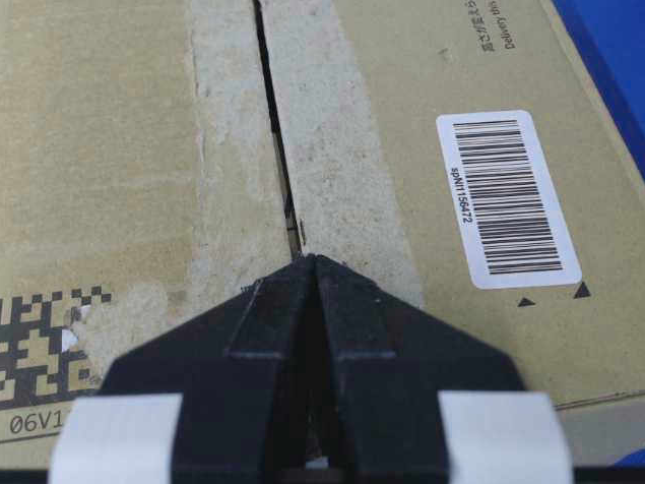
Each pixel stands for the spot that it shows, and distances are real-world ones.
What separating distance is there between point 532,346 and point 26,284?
0.120 metres

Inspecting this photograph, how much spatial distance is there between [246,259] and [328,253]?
20 mm

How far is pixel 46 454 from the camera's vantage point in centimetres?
13.7

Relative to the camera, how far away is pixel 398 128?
0.183 metres

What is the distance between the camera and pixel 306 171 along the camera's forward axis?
0.573ft

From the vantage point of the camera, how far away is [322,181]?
0.173 metres

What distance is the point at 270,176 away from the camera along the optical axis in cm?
17.5

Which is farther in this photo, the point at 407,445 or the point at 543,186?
the point at 543,186

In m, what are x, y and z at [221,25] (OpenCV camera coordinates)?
(-0.031, -0.067, 0.205)

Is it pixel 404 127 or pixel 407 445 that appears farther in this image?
pixel 404 127

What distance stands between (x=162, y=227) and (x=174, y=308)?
23 mm

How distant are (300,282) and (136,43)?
109 millimetres

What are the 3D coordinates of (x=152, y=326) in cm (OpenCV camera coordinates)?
(-3.9, 2.0, 15.2)

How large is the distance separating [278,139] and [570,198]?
79 mm

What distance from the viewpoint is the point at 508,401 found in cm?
8.2

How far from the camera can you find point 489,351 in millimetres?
98

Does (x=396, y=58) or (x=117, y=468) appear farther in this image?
(x=396, y=58)

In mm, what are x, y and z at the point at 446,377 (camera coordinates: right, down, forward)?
(17, 18, 89)

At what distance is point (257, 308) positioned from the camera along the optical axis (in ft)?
0.391

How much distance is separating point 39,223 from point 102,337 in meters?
0.037

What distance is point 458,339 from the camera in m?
0.103
